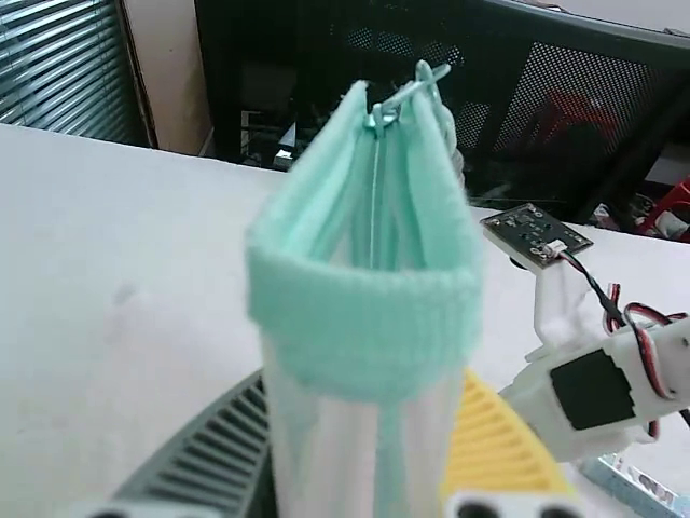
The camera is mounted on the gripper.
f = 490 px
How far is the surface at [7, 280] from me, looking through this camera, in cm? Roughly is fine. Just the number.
32
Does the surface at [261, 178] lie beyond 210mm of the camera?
yes
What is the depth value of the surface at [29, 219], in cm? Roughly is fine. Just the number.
37
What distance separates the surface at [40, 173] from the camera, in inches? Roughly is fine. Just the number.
16
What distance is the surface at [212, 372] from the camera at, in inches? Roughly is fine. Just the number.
12
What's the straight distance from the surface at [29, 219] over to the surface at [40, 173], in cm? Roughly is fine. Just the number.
7
